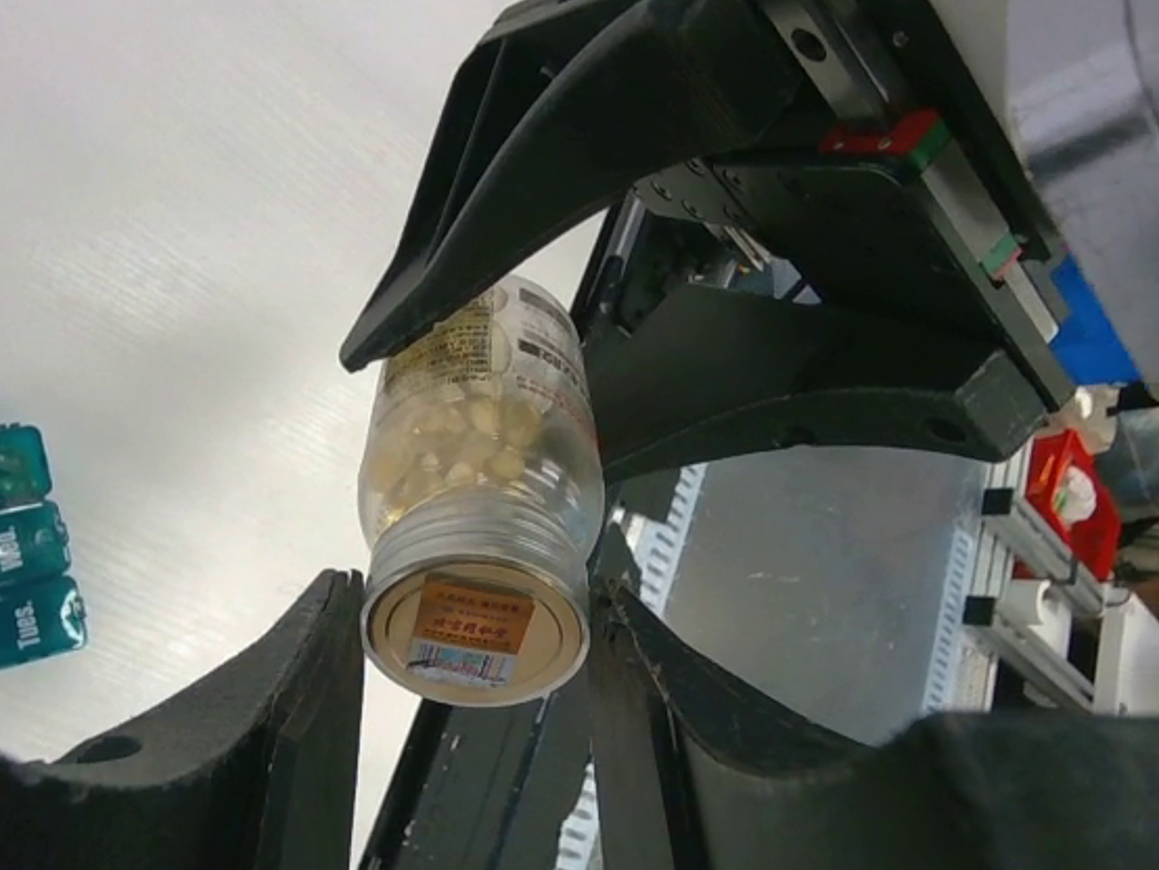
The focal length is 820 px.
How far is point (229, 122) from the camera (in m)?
0.376
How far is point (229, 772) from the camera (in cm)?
6.1
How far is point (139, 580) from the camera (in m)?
0.342
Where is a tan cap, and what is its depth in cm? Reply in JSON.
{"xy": [465, 632], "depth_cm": 13.9}
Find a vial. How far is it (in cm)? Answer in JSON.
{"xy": [480, 486], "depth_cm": 14.4}
